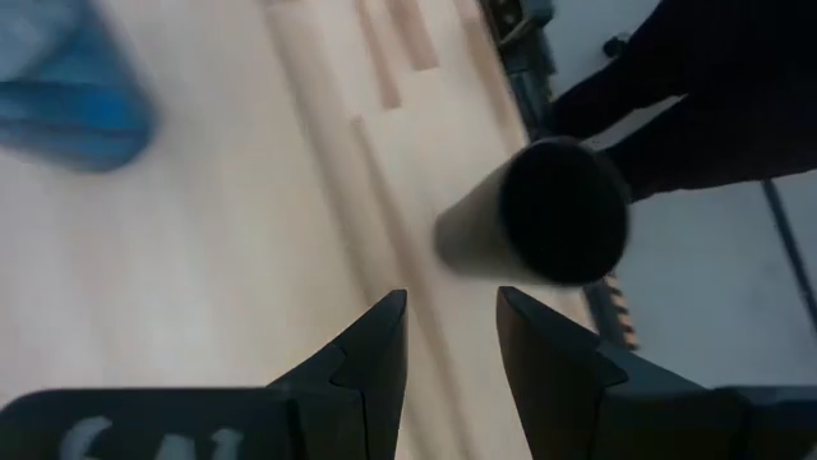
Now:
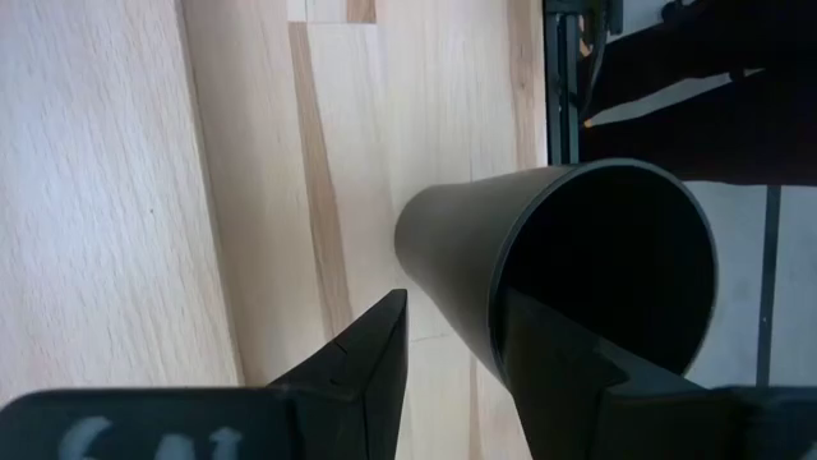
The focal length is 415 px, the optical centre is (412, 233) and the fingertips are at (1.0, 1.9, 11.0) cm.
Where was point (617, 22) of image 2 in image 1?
[553, 68]
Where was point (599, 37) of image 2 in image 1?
[545, 80]
